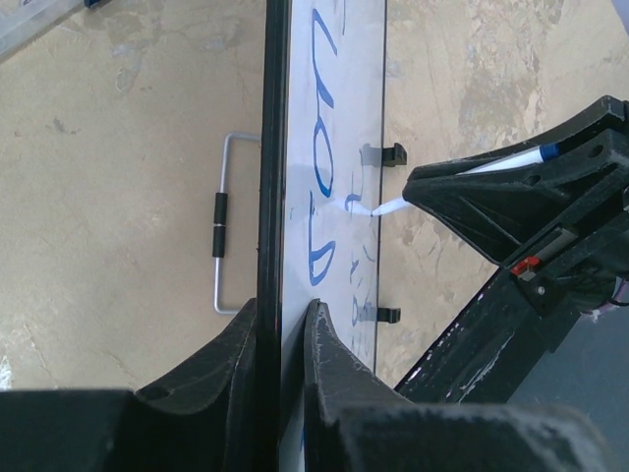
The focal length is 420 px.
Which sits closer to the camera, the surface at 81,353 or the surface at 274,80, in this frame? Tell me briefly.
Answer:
The surface at 274,80.
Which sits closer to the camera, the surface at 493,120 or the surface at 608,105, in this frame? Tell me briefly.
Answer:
The surface at 608,105.
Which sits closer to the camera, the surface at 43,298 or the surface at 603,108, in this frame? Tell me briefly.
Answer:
The surface at 603,108.
